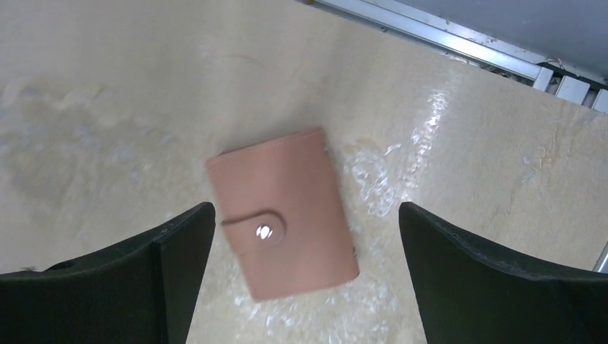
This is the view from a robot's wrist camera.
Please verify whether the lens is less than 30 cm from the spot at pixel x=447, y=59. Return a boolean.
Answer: true
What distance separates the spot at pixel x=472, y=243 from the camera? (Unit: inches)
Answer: Looks like 3.6 in.
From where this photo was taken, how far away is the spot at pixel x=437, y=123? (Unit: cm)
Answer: Approximately 21.3 cm.
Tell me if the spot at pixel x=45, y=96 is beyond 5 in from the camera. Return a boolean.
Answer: true
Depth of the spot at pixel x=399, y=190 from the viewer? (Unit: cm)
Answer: Maybe 22.0 cm.
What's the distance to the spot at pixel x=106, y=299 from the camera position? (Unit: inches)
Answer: About 2.7 in from the camera.
